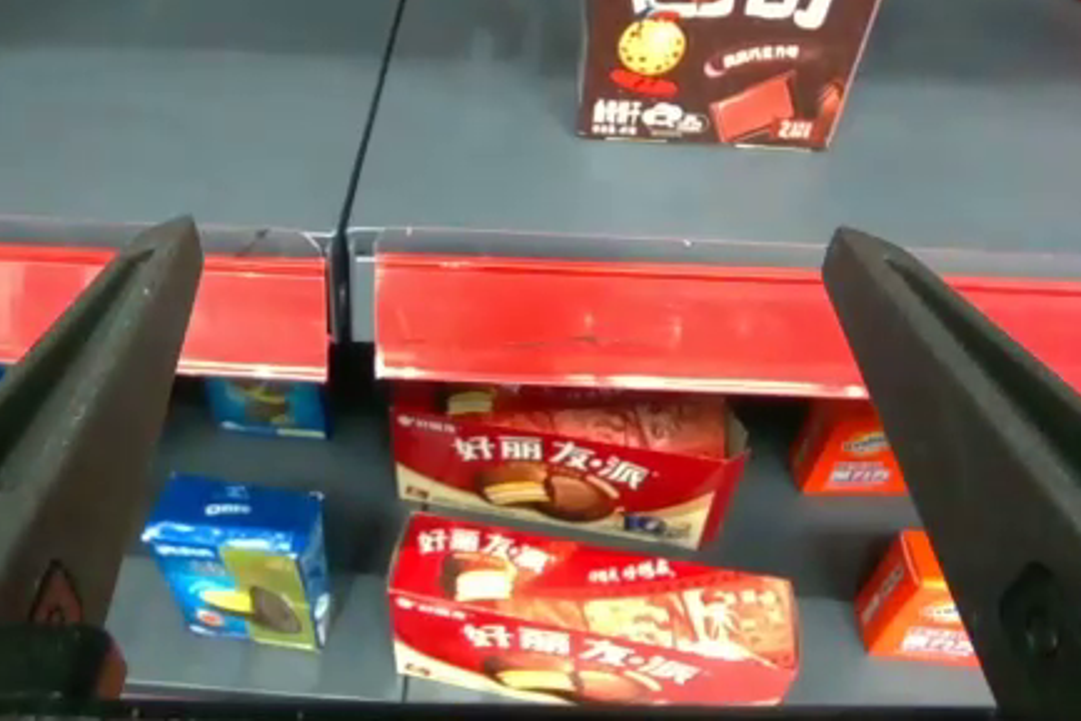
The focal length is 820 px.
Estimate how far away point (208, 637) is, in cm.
59.2
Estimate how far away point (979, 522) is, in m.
0.087
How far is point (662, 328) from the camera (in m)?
0.261
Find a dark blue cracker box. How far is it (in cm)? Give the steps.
Location: (233, 535)
Edge pixels: (151, 548), (326, 574)
Size in the image = √((326 − 151)² + (574 − 548)²) = 177 px
Actual size ≈ 11.2 cm
Distance = focal length × actual size ÷ size in the image = 820 × 11.2 ÷ 177 = 51.9 cm
